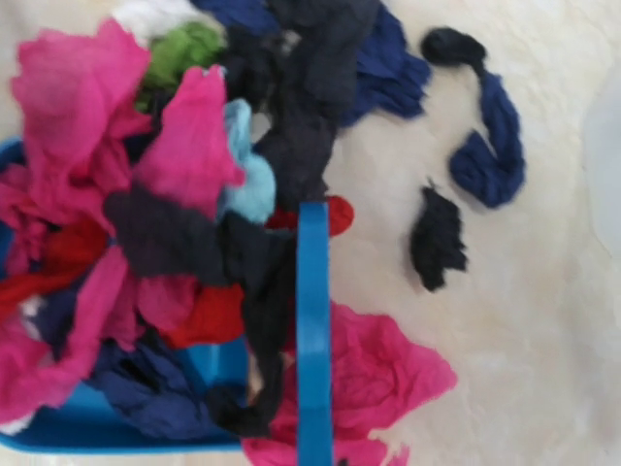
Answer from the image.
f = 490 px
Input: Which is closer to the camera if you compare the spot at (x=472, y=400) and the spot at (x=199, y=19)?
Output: Between the spot at (x=472, y=400) and the spot at (x=199, y=19), the one more in the foreground is the spot at (x=199, y=19).
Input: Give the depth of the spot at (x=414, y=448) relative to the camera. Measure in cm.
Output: The range from the camera to the spot at (x=414, y=448) is 22.9 cm.
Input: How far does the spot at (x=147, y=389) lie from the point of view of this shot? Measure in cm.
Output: The distance between the camera and the spot at (x=147, y=389) comes out to 18.0 cm.
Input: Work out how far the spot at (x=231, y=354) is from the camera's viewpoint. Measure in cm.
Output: Relative to the camera, the spot at (x=231, y=354) sits at a depth of 20.2 cm.
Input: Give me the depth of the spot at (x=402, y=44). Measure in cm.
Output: The estimated depth of the spot at (x=402, y=44) from the camera is 21.9 cm.
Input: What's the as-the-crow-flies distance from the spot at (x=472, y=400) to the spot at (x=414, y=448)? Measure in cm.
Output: In the real scene, the spot at (x=472, y=400) and the spot at (x=414, y=448) are separated by 3.9 cm, point to point.
